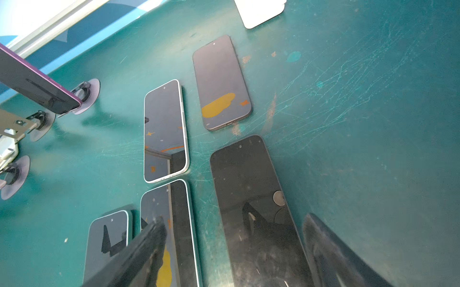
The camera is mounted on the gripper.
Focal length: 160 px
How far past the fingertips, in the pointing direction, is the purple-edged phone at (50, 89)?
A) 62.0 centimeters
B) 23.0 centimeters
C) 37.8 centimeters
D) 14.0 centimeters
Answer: B
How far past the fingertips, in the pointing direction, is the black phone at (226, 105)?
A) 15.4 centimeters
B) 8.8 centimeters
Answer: A
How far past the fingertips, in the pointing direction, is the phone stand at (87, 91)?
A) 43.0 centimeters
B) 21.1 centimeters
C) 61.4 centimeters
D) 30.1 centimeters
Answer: D
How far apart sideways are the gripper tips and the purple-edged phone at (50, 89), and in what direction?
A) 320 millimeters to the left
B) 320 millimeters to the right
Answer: A
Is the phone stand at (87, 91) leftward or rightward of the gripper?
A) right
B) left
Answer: B
